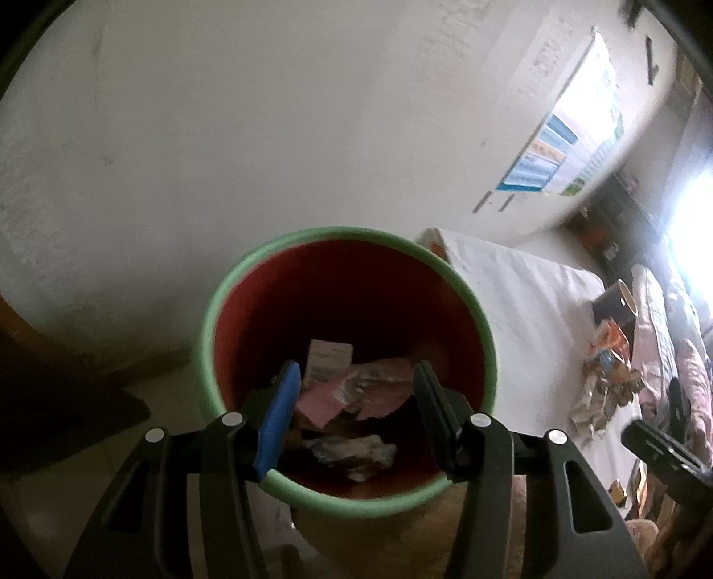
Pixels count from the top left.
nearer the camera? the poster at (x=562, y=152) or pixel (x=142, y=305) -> Pixel (x=142, y=305)
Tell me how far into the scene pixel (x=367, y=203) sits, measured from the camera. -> 45.0 centimetres
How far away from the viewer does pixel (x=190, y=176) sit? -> 23.9 centimetres
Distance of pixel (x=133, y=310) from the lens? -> 33.9 centimetres
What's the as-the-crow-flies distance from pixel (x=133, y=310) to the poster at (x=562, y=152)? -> 120.8 centimetres
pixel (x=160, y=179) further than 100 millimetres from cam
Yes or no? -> Yes
